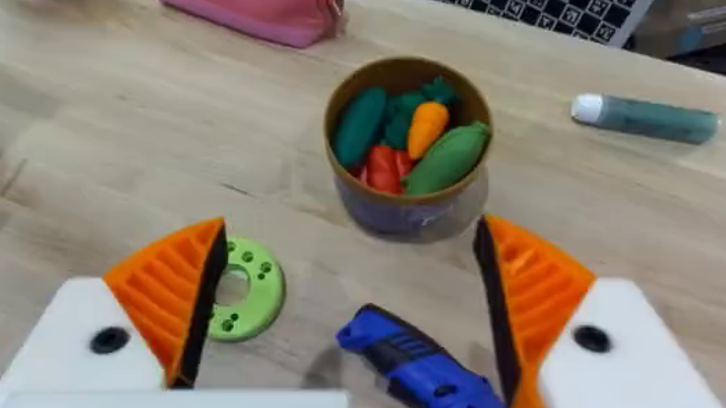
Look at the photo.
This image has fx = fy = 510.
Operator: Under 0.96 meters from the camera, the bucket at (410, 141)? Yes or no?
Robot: yes
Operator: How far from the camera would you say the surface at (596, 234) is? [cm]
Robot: approximately 48 centimeters
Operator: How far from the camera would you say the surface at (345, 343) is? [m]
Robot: approximately 0.41 meters
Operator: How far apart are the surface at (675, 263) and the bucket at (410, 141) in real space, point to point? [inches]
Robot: approximately 11 inches
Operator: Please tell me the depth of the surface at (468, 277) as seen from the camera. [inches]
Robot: approximately 18 inches
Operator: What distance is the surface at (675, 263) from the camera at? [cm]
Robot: approximately 47 centimeters
